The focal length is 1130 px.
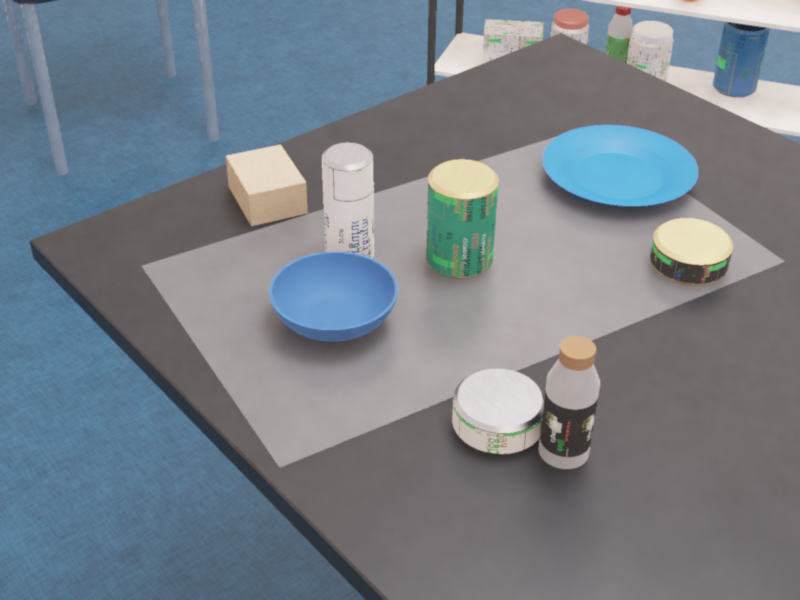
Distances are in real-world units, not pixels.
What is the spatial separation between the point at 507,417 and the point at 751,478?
0.222 metres

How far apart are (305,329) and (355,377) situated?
6.8 cm

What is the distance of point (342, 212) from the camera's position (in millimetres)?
1185

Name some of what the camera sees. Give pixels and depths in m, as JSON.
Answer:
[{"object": "plate", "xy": [620, 165], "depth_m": 1.405}]

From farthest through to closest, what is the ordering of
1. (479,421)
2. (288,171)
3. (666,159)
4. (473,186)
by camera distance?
(666,159) → (288,171) → (473,186) → (479,421)

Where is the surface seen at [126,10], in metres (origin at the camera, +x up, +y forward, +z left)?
(0.886, 3.457, 0.837)

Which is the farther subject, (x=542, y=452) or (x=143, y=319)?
(x=143, y=319)

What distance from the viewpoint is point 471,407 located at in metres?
1.018

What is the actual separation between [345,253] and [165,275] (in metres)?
0.201

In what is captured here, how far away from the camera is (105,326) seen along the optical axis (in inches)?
46.63

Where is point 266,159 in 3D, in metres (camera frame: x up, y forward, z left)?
(0.166, 1.335, 0.158)

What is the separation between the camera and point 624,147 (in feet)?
4.696

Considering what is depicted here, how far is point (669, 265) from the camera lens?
121.3 centimetres

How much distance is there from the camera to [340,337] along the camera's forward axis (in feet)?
3.626

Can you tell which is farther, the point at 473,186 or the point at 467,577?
the point at 473,186

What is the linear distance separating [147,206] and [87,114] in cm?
173.4

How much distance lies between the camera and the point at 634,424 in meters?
1.052

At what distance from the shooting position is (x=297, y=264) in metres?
1.183
